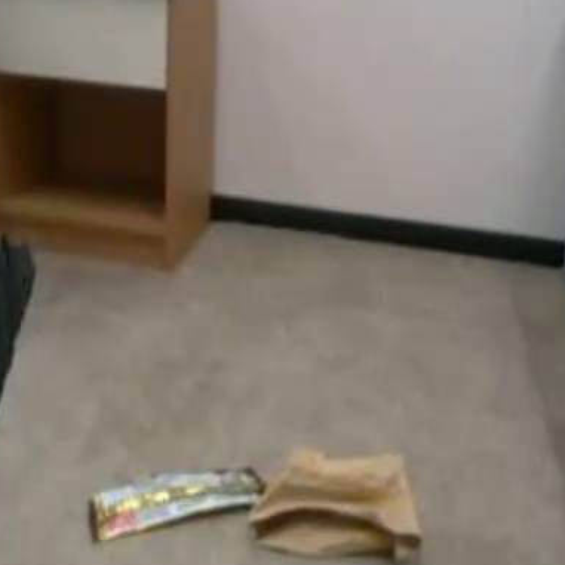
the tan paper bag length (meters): 0.171
